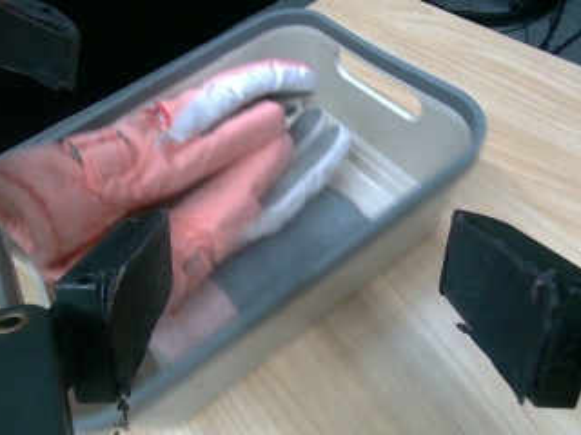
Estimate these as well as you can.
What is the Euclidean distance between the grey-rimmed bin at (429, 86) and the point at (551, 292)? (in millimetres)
192 millimetres
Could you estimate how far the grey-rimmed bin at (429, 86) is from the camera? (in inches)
9.2 inches
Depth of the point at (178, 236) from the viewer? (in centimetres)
21.1 centimetres
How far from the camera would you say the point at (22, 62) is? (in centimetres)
12.5 centimetres
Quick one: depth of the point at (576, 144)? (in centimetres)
30.1 centimetres
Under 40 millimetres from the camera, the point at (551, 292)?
nope
